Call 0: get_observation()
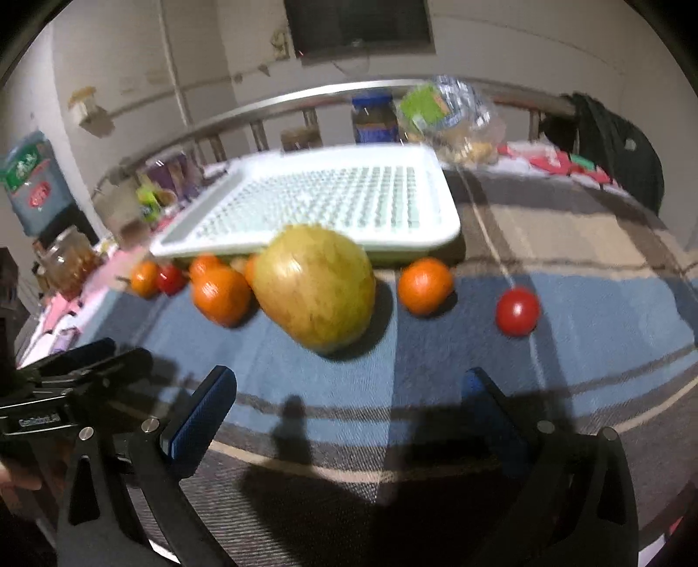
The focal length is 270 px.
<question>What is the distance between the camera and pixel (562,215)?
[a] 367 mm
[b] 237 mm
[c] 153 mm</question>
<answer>b</answer>
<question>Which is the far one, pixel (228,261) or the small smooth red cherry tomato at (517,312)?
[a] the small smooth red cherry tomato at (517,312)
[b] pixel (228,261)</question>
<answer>b</answer>
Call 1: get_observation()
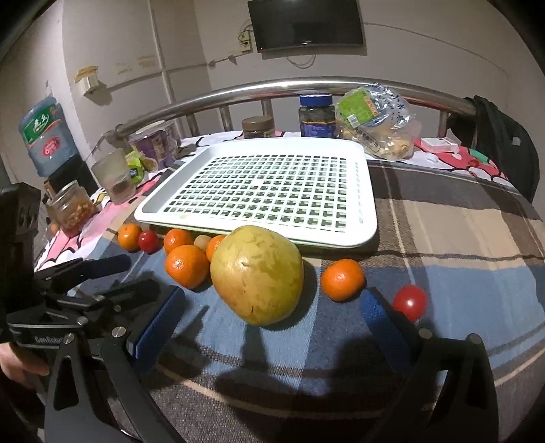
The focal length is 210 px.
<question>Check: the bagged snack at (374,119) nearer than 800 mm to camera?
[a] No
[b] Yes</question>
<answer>b</answer>
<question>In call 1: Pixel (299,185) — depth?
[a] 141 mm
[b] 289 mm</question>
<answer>b</answer>
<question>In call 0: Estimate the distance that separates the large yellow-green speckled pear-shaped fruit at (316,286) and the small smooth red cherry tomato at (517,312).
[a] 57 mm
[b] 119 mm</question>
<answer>b</answer>
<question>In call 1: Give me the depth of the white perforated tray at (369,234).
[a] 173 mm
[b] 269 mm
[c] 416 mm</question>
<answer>a</answer>
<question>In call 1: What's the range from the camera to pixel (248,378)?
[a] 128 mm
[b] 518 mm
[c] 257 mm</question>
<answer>a</answer>
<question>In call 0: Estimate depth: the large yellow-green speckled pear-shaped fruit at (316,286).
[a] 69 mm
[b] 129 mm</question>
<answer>b</answer>
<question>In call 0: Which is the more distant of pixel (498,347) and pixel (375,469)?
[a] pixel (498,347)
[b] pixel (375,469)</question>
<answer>a</answer>
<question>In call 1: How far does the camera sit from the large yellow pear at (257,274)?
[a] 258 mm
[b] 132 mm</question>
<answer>b</answer>
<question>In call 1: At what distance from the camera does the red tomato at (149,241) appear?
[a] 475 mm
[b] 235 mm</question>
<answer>b</answer>
